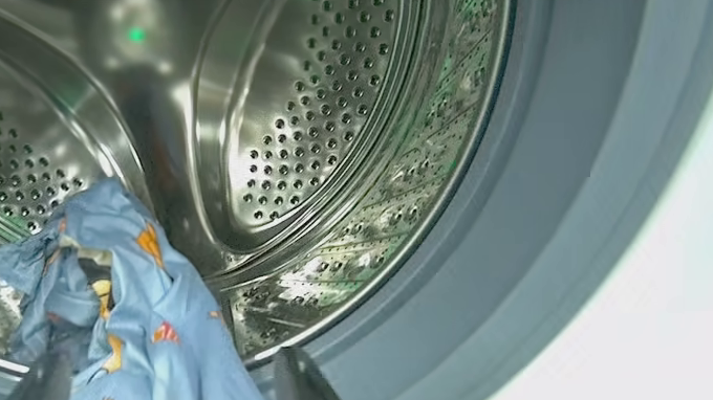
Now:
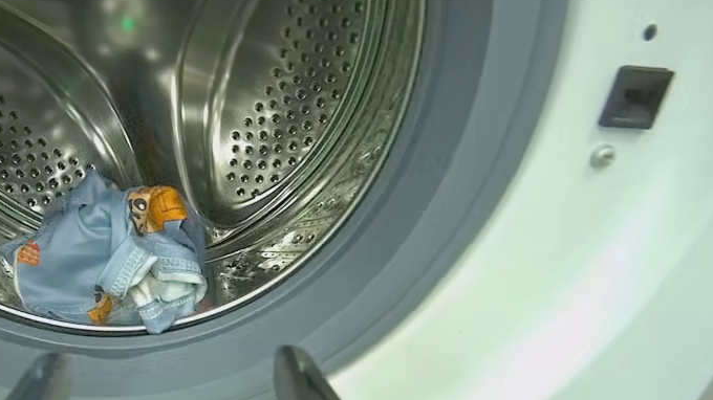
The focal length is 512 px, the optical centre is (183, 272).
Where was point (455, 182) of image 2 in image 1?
[577, 227]
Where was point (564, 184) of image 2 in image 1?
[710, 226]
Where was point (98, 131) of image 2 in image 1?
[104, 150]
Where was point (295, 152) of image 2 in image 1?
[317, 172]
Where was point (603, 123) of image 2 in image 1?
out of view
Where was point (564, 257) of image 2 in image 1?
[696, 316]
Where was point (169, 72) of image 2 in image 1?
[183, 87]
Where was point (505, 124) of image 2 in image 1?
[650, 153]
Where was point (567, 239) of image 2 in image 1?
[702, 295]
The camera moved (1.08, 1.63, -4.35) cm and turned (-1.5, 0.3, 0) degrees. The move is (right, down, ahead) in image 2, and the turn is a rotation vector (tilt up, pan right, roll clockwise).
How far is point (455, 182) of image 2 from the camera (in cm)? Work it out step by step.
Match in image 1: (577, 227)
Lens distortion: too large to triangulate
Depth by eye ~ 18.3 cm
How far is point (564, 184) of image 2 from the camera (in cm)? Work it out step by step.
Match in image 1: (710, 226)
Lens distortion: too large to triangulate
Depth by eye ~ 18.6 cm
